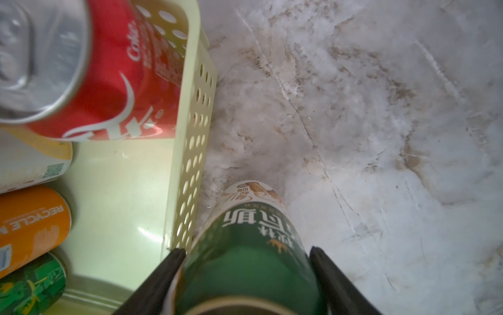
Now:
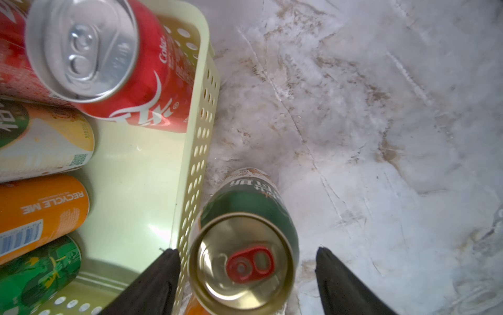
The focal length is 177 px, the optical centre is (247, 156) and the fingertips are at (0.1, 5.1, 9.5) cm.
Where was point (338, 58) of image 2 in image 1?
[357, 47]
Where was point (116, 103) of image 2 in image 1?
[67, 121]
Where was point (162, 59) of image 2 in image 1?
[132, 55]
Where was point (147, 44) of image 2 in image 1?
[106, 33]
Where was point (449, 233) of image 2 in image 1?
[473, 247]
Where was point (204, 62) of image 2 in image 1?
[194, 55]
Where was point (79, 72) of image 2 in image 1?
[7, 77]
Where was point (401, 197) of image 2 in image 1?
[422, 209]
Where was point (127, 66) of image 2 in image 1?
[74, 67]
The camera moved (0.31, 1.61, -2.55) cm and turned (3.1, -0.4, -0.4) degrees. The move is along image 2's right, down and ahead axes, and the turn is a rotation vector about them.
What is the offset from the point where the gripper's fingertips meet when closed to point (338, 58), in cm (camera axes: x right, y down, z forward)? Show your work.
Match in image 1: (357, 47)
Lens distortion: small
Corrected for the turn = (357, 47) rotated by (-3.1, 0.4, 0.4) degrees = (356, 60)
Shift in x = 356 − 338 = 18 px
Pixels from centre = 356 − 247 = 109 px
Depth = (focal length × move right − pixels from centre × move ahead) ÷ shift = (177 × 0.31 − 109 × (-2.55)) ÷ 18 = (54.87 − (-277.95)) ÷ 18 = 332.82 ÷ 18 = 18.5 cm
Right of the camera ≈ 9.5 cm
Down from the camera ≈ -9.6 cm
From the fingertips = (right, down, depth) − fingertips = (9.5, -9.6, 18.5) − (0.1, 5.1, 9.5) = (9.4, -14.7, 9.0) cm
Between the fingers? no
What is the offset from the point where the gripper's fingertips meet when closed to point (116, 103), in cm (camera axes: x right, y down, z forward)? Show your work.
Match in image 1: (67, 121)
Lens distortion: small
Corrected for the turn = (67, 121) rotated by (-3.1, 0.4, 0.4) degrees = (71, 130)
Shift in x = 71 − 116 = -45 px
Pixels from centre = 71 − 247 = -176 px
Depth = (focal length × move right − pixels from centre × move ahead) ÷ shift = (177 × 0.31 − (-176) × (-2.55)) ÷ (-45) = (54.87 − 448.8) ÷ (-45) = -393.93 ÷ (-45) = 8.8 cm
Right of the camera ≈ -6.5 cm
Down from the camera ≈ -2.4 cm
From the fingertips = (right, down, depth) − fingertips = (-6.5, -2.4, 8.8) − (0.1, 5.1, 9.5) = (-6.6, -7.5, -0.7) cm
Between the fingers? no
